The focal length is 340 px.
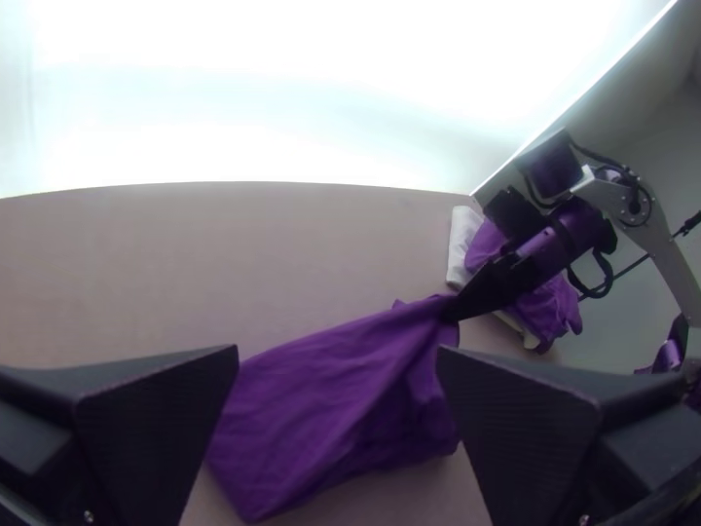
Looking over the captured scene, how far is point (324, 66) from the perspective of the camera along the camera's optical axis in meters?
0.465

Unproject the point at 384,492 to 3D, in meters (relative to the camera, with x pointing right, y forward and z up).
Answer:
(0.041, 0.314, -0.258)

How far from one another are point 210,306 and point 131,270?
9.5 centimetres

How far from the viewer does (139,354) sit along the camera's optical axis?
10.31 inches

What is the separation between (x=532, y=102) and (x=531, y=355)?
2.226ft

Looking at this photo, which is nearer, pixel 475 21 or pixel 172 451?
pixel 172 451

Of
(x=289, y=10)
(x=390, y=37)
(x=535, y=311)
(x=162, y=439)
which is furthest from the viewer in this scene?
(x=535, y=311)

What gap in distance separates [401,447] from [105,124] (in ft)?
1.849

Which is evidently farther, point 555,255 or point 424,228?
point 424,228

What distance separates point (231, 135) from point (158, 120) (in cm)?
13.0

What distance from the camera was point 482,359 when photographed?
8.1cm

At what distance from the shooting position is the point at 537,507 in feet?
0.163

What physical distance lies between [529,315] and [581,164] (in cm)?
36.2

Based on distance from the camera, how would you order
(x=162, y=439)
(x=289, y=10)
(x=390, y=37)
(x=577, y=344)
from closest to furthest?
(x=162, y=439) → (x=289, y=10) → (x=390, y=37) → (x=577, y=344)

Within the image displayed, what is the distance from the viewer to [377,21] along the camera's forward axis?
42.1cm

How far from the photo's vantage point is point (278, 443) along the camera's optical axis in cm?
24.9

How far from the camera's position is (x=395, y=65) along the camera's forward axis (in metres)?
0.519

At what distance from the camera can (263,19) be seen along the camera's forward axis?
0.348m

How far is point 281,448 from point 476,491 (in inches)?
12.42

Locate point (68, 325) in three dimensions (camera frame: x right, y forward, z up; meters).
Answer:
(-0.266, 0.231, -0.058)

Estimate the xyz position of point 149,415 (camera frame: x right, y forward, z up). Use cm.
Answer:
(-4.1, 5.5, -3.2)

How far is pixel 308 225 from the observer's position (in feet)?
1.533

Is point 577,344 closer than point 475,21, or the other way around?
point 475,21
